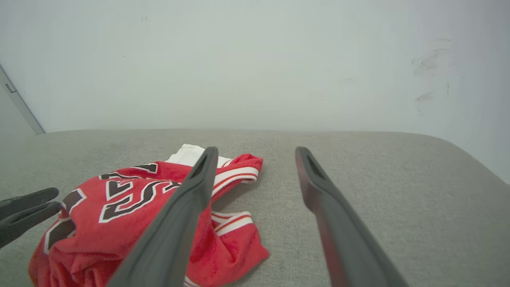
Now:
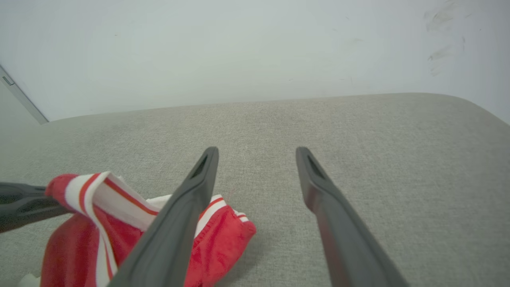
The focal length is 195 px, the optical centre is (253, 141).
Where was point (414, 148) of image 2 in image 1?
[399, 189]
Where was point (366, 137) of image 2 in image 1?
[355, 174]
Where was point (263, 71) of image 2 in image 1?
[261, 101]
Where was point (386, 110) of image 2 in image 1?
[374, 149]
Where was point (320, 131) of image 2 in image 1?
hidden
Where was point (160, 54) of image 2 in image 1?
[165, 77]
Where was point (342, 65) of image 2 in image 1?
[335, 101]
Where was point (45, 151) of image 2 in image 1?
[41, 164]
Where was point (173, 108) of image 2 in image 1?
[173, 131]
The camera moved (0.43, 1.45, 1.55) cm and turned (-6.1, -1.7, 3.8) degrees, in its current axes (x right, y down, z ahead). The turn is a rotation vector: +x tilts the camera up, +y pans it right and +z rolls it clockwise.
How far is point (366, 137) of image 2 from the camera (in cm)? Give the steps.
Match in image 1: (355, 174)
Lens distortion: small
Corrected for the turn = (355, 174) rotated by (6.1, 1.7, -3.8) degrees = (363, 146)
Parallax in y = 146 - 137 = 9 px, too small to triangulate
Depth by eye ~ 27.1 cm
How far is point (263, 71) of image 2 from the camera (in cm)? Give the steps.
Match in image 1: (261, 101)
Lens distortion: small
Corrected for the turn = (261, 101) rotated by (6.1, 1.7, -3.8) degrees = (264, 78)
Parallax in y = 78 - 71 = 7 px, too small to triangulate
Depth by eye ~ 54.8 cm
